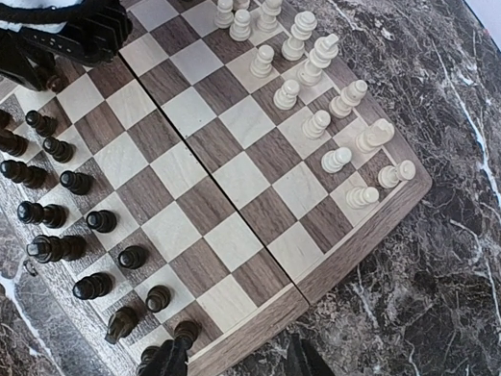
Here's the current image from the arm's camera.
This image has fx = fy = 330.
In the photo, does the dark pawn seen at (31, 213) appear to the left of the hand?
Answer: Yep
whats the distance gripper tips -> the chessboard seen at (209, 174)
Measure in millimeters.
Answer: Roughly 145 millimeters.
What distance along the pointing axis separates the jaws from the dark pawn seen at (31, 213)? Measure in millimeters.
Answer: 81 millimeters forward.
